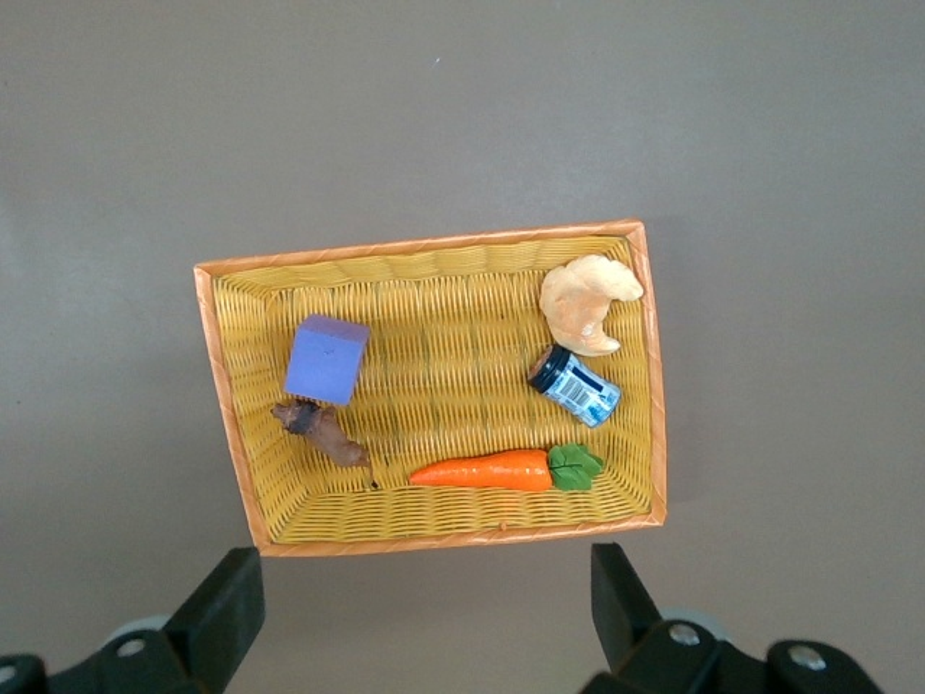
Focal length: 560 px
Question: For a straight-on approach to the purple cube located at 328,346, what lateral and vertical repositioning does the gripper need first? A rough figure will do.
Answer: Left: 11 centimetres; up: 2 centimetres

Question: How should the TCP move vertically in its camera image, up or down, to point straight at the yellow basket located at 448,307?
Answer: Up

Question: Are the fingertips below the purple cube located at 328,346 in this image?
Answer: Yes

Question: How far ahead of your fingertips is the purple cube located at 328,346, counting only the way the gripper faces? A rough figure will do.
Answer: 34 centimetres

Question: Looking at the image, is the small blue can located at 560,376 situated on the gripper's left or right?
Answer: Right

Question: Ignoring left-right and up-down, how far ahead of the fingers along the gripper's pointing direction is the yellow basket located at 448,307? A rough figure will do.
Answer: 39 centimetres

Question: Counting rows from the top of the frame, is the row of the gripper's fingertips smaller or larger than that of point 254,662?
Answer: Smaller

